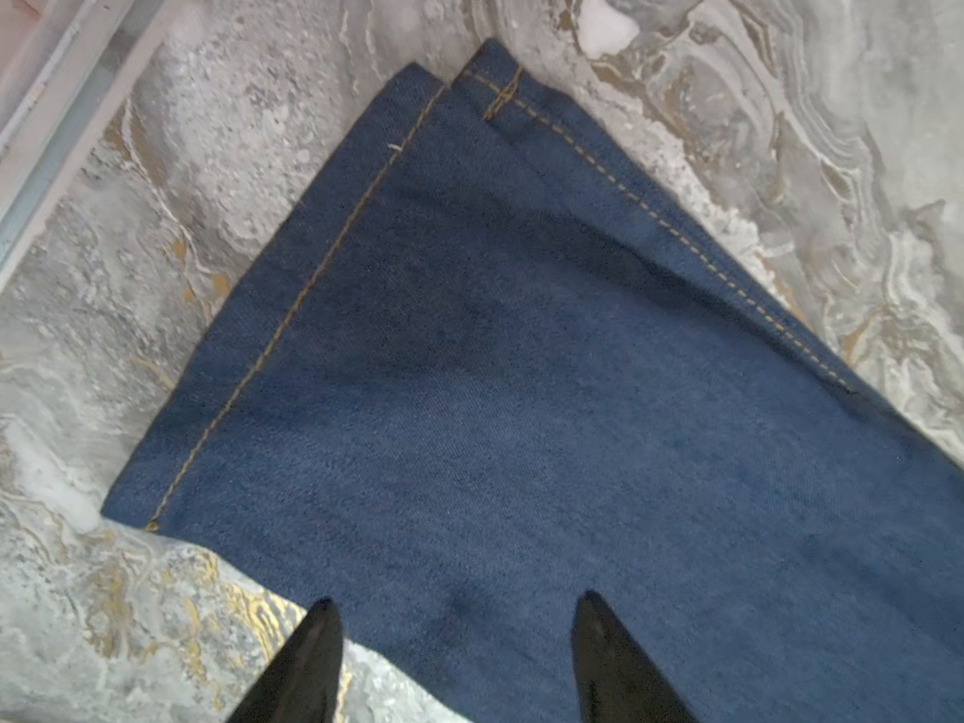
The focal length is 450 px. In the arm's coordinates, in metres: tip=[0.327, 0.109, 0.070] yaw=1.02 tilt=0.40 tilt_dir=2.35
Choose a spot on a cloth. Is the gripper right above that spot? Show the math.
Cloth: pixel (498, 405)
Where the gripper would land: (433, 507)
Offset right in the image ≈ 0.021 m
Offset up in the image ≈ 0.032 m
Image right, in the arm's axes = (cos(yaw), sin(yaw)) = (cos(1.02), sin(1.02)) = (0.523, 0.852)
Image up, in the arm's axes = (-sin(yaw), cos(yaw)) = (-0.852, 0.523)
Move = offset right × image right + offset up × image up = 0.021 × (0.523, 0.852) + 0.032 × (-0.852, 0.523) = (-0.016, 0.035) m
New position = tip + move = (0.327, 0.109) + (-0.016, 0.035) = (0.311, 0.144) m
Distance to move = √((-0.016)² + 0.035²) = 0.038 m
Lined up (within 0.02 m)? 0.038 ≥ 0.02, so no
